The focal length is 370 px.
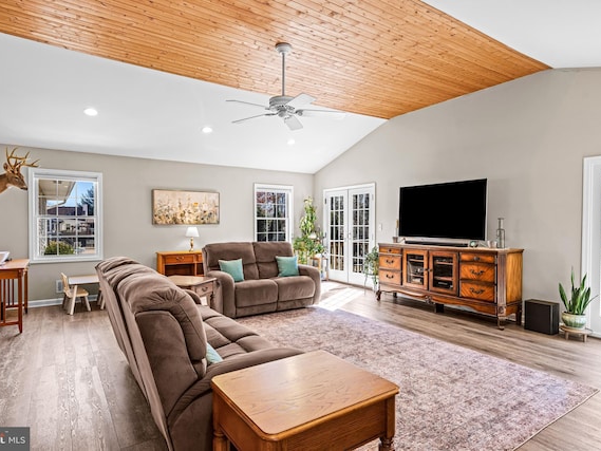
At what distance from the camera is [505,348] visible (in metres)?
3.95

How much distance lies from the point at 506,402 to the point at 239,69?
4185mm

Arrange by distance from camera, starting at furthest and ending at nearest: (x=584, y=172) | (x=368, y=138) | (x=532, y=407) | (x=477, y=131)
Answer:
(x=368, y=138)
(x=477, y=131)
(x=584, y=172)
(x=532, y=407)

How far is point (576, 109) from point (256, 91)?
155 inches

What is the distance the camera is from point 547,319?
14.3ft

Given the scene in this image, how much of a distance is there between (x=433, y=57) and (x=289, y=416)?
4.12 m

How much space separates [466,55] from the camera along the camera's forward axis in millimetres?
4152

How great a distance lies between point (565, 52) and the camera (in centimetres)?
391

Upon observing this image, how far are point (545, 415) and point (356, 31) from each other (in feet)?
11.5

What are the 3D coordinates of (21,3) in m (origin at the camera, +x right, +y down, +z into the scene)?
(-2.26, -1.79, 2.96)

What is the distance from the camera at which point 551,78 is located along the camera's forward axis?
461 centimetres

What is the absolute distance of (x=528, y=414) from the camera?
2582 mm

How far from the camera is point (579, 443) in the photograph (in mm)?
2273

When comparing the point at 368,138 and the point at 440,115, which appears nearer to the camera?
the point at 440,115

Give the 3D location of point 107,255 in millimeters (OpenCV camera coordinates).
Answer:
(-3318, 508, 6310)

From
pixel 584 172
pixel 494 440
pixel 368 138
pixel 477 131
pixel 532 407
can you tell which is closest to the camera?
pixel 494 440

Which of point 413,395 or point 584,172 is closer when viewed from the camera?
point 413,395

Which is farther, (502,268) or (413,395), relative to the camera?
(502,268)

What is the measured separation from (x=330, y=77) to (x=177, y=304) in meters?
3.81

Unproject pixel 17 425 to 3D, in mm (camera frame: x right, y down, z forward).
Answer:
(-1847, 1302, 2390)

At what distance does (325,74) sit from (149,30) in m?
2.07

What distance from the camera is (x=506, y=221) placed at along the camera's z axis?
16.8 ft

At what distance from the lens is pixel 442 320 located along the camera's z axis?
5.05 metres
